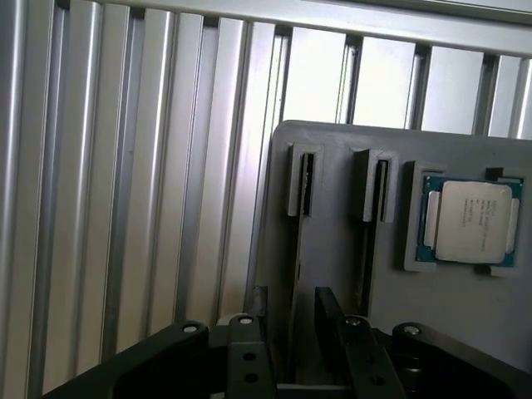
[request] How wide is the silver processor chip near (x=475, y=208), for grasping purposes? In m, please. Roughly is fine. Number only.
[reply] 0.04
[request] Calculate the distance from the silver processor chip near (x=475, y=208) to the grey plastic holder plate near (x=479, y=307). In m, please. Roughly is fine. Number only.
[reply] 0.06
